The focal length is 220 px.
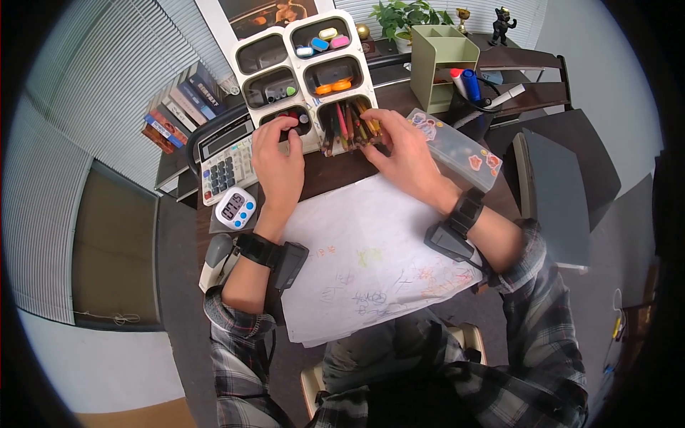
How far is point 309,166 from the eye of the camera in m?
0.35

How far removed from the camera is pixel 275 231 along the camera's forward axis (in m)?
0.29

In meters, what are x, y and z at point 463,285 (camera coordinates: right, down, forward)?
(0.177, 0.110, 0.252)

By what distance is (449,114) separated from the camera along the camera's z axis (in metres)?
0.33

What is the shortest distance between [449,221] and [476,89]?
204 millimetres

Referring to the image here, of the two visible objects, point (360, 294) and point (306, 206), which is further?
point (306, 206)

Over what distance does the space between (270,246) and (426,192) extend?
0.714 ft

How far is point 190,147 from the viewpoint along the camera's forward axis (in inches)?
15.81

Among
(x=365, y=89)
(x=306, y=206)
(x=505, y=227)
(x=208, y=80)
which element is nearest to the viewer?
(x=505, y=227)

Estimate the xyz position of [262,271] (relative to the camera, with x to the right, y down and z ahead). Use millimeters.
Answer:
(-103, 90, 285)

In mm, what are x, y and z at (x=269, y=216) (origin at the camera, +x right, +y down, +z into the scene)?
(-91, 13, 289)

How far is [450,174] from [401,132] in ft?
0.44

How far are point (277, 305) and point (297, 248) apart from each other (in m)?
0.10

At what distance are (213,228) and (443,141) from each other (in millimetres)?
442

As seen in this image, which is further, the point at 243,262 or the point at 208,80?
the point at 208,80

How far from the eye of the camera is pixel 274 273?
0.29 meters

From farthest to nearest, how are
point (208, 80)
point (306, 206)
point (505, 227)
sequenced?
point (208, 80)
point (306, 206)
point (505, 227)

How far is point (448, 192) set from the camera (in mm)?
252

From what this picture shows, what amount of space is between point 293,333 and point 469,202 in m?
0.29

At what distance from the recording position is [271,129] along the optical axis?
277 millimetres

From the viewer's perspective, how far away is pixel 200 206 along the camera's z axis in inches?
15.28

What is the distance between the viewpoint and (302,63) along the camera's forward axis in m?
0.26
